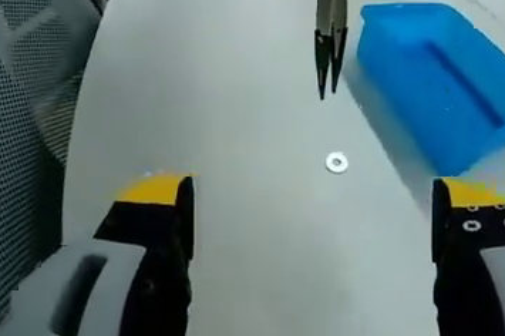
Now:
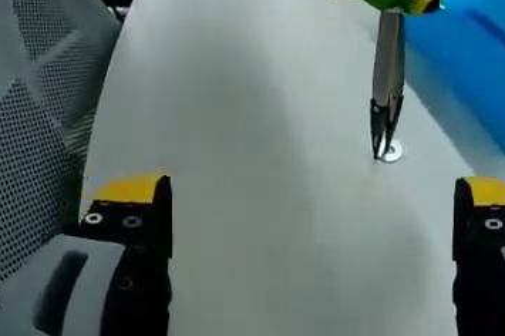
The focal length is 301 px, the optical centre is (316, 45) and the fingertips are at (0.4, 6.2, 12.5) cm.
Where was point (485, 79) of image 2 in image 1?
[426, 109]
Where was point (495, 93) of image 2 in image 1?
[434, 123]
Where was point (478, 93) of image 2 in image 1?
[419, 121]
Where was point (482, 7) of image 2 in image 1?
[436, 39]
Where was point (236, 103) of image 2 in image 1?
[207, 101]
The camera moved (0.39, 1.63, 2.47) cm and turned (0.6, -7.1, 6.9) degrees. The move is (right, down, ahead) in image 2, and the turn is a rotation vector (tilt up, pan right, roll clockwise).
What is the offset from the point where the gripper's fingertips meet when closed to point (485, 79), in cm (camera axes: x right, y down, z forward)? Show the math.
Match in image 1: (426, 109)
Lens distortion: large, but it mostly cancels out here
Without the rotation = (426, 109) rotated by (-0.6, 7.1, -6.9) degrees = (478, 99)
Shift in y = 99 - 79 = 20 px
Pixels from centre = 99 - 45 = 54 px
Depth = (focal length * move down - pixels from centre * move ahead) / shift = (301 * 1.63 - 54 * 2.47) / 20 = (490.63 - 133.38) / 20 = 357.25 / 20 = 17.9 cm
Right of the camera ≈ 11.4 cm
Down from the camera ≈ 2.2 cm
From the fingertips = (right, down, depth) - fingertips = (11.4, 2.2, 17.9) - (0.4, 6.2, 12.5) = (11.0, -4.0, 5.4) cm
Would closing now pinch that exact spot? no
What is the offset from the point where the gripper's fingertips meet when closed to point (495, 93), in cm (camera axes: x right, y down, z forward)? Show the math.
Match in image 1: (434, 123)
Lens distortion: large, but it mostly cancels out here
Without the rotation = (434, 123) rotated by (-0.6, 7.1, -6.9) degrees = (489, 113)
Shift in y = 113 - 93 = 20 px
Pixels from centre = 113 - 45 = 68 px
Depth = (focal length * move down - pixels from centre * move ahead) / shift = (301 * 1.63 - 68 * 2.47) / 20 = (490.63 - 167.96) / 20 = 322.67 / 20 = 16.1 cm
Right of the camera ≈ 11.1 cm
Down from the camera ≈ 3.0 cm
From the fingertips = (right, down, depth) - fingertips = (11.1, 3.0, 16.1) - (0.4, 6.2, 12.5) = (10.7, -3.2, 3.6) cm
Would closing now pinch that exact spot? no
